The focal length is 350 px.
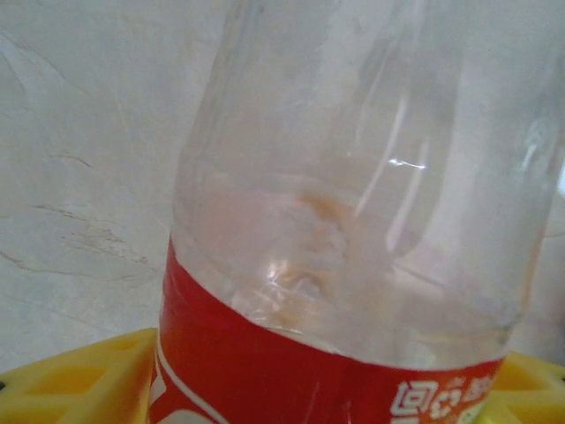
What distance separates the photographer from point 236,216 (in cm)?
16.1

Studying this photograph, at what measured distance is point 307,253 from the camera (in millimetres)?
164

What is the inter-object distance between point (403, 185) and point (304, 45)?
0.077 m

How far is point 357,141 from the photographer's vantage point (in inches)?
6.23

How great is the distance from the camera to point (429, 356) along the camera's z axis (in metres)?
0.072

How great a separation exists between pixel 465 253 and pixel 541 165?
0.180ft

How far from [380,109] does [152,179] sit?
0.107 m

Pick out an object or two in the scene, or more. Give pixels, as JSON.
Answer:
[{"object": "red label", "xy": [265, 375]}]

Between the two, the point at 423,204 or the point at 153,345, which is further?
the point at 423,204

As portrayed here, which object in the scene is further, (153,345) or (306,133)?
(306,133)

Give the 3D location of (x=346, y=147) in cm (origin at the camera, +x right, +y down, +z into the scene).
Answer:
(3.2, -3.0, 15.8)

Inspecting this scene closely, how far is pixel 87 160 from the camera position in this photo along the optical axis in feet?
0.500

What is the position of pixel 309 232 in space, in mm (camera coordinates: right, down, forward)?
(15, 9, 163)

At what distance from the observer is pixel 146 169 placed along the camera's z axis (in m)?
0.155

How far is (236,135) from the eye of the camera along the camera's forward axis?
155 millimetres

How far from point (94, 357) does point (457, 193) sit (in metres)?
0.160

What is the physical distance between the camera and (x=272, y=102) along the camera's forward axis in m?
0.153
